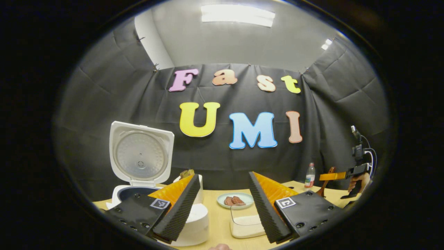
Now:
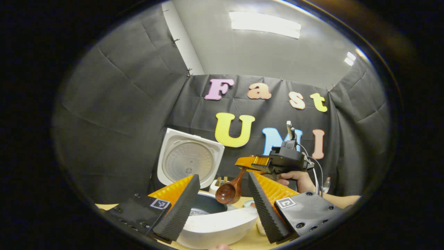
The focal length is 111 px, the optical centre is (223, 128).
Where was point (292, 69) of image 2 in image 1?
[264, 55]
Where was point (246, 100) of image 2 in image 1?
[211, 87]
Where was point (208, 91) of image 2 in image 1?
[172, 83]
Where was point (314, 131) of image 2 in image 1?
[287, 113]
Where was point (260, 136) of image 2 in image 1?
[227, 123]
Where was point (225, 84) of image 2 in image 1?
[189, 74]
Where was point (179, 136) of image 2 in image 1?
[124, 127]
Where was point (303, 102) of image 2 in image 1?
[273, 85]
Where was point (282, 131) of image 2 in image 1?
[252, 115]
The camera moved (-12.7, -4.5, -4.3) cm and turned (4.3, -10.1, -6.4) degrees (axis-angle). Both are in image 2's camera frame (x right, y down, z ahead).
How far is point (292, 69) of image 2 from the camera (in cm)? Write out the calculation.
In image 1: (264, 55)
Lens distortion: too large to triangulate
Depth by eye ≈ 173.0 cm
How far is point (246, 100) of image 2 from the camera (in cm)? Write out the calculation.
In image 1: (211, 87)
Lens distortion: too large to triangulate
Depth by eye ≈ 104.3 cm
